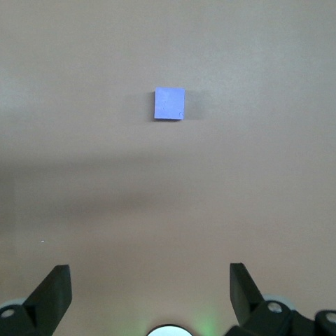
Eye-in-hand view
**Tell the distance of the fingers tips to the purple cube @ (168, 104). A rough figure will do. Don't use digits.**
four hundred thirty-one millimetres

